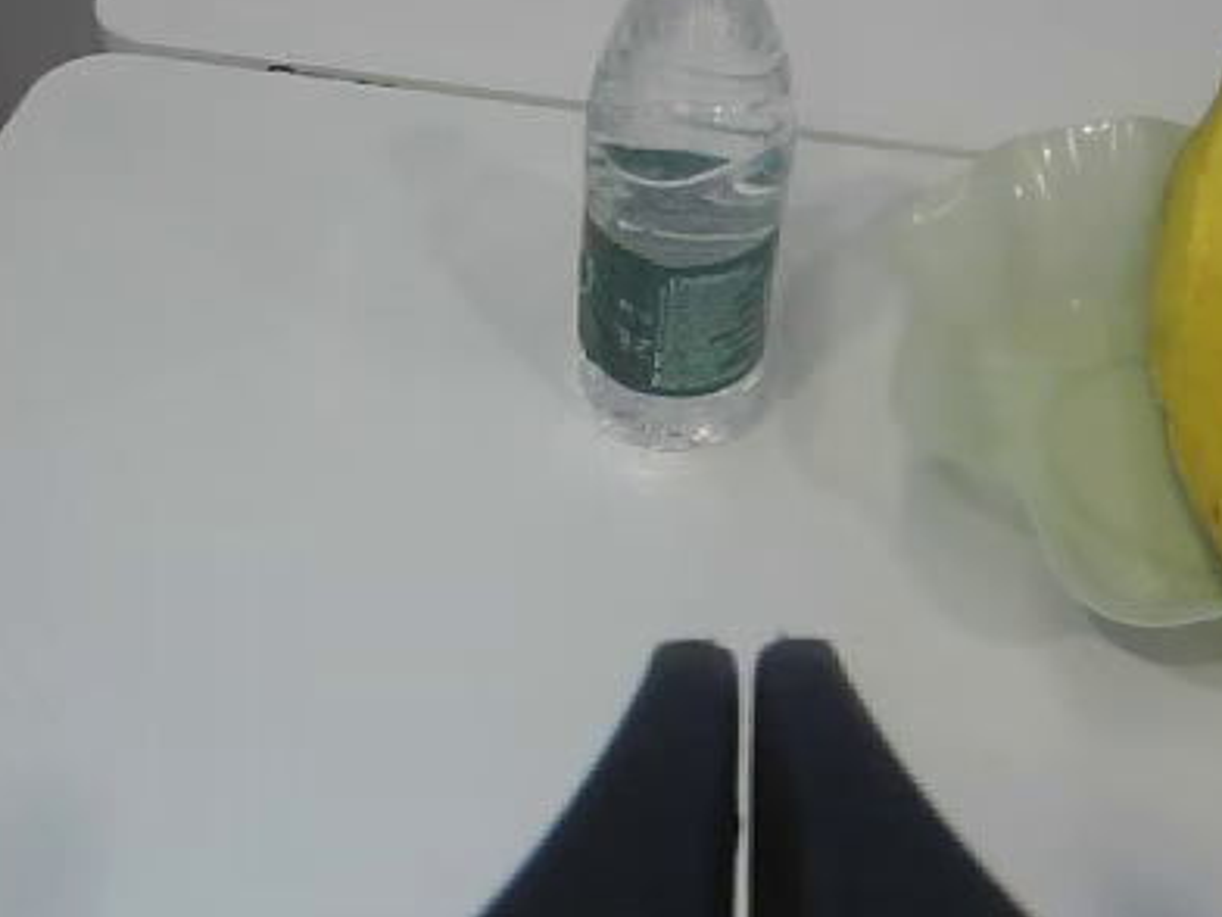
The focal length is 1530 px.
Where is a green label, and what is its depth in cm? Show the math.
Position in the image: (674, 335)
Endpoints: (581, 305), (764, 318)
Size in pixels = √((764 - 581)² + (318 - 305)²) = 183 px
Actual size ≈ 5.3 cm
Distance from the camera = focal length · actual size / size in pixels = 1530 · 5.3 / 183 = 44.3 cm
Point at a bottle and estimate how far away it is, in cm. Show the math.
Position in the image: (690, 95)
Endpoints: (588, 151), (790, 161)
Size in pixels = √((790 - 588)² + (161 - 151)²) = 202 px
Actual size ≈ 5.4 cm
Distance from the camera = focal length · actual size / size in pixels = 1530 · 5.4 / 202 = 40.9 cm
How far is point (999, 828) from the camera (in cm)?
39.3
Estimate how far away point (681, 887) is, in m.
0.083
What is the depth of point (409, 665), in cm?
41.3
